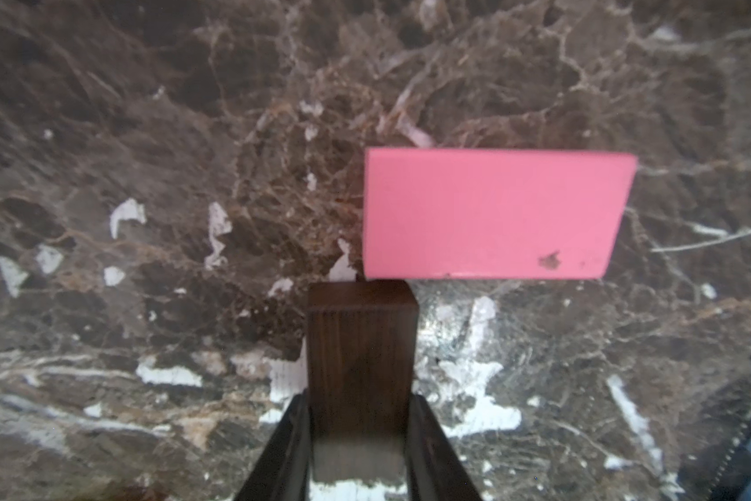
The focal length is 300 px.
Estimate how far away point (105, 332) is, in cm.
8.6
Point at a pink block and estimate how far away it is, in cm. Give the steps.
Pixel: (467, 213)
Opposite edges: (364, 212), (620, 216)
Apparent span = √((620 - 364)² + (216 - 212)²) = 256 px
Actual span ≈ 5.3 cm
Depth = focal length × actual span / apparent span = 300 × 5.3 / 256 = 6.2 cm
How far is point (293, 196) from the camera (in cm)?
7.4
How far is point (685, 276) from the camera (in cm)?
8.2
